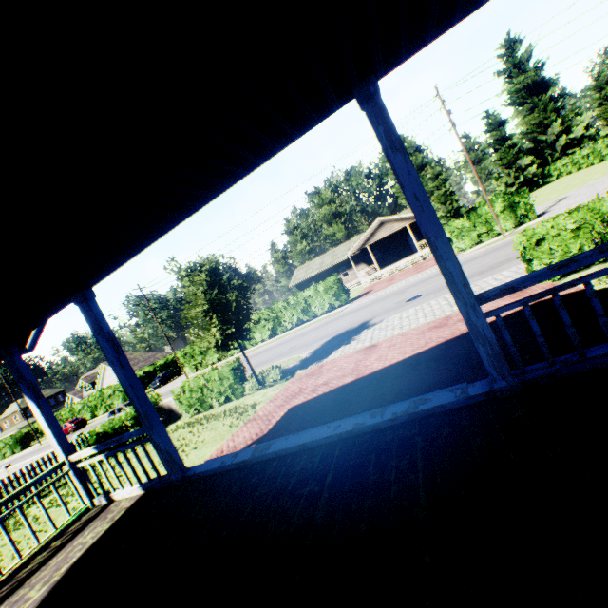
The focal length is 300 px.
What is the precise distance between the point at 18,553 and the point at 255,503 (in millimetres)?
4564

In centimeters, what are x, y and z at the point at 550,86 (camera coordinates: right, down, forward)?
(4830, -4253, 5956)

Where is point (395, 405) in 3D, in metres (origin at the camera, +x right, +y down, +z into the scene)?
(1.24, 1.36, 4.10)

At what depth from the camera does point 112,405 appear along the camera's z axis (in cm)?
4250

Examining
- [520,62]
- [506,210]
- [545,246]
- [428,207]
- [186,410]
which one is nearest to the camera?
[428,207]

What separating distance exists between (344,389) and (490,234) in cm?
2268

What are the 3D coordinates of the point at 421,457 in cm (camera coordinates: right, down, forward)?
(113, 147, 292)

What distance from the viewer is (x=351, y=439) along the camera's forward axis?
12.5ft

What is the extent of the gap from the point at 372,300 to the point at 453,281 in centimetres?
2146

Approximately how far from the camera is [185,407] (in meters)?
15.4

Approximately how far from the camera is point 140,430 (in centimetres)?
509

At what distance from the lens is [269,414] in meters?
9.41

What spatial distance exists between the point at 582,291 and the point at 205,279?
12.3 m

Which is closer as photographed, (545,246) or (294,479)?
(294,479)

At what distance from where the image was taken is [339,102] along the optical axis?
3129 mm

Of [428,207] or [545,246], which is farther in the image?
[545,246]

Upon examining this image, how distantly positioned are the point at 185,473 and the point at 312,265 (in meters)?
43.3

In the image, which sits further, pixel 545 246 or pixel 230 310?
pixel 230 310

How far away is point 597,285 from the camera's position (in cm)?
780

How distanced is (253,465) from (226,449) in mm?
4076

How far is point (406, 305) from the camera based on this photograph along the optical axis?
16766 millimetres

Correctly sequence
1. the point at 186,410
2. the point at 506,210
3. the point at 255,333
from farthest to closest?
the point at 255,333 → the point at 506,210 → the point at 186,410

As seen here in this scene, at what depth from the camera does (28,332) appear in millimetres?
5594
